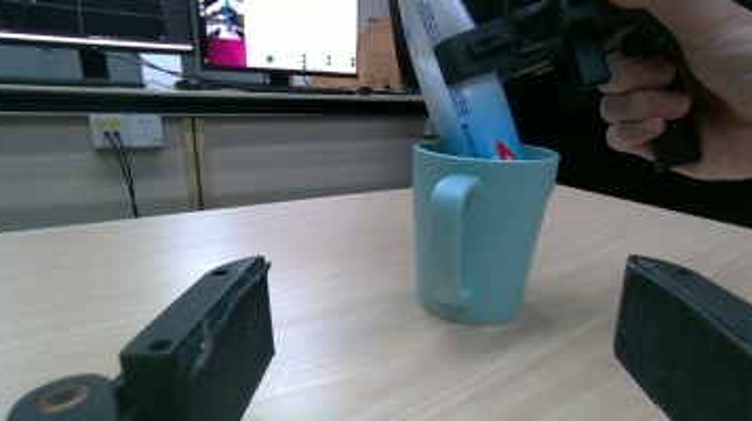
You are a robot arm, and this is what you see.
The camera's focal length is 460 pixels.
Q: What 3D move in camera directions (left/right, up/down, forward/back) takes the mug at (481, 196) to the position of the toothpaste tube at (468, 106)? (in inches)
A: left: 0.2, up: 2.0 and forward: 0.5
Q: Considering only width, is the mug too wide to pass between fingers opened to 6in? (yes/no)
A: No.
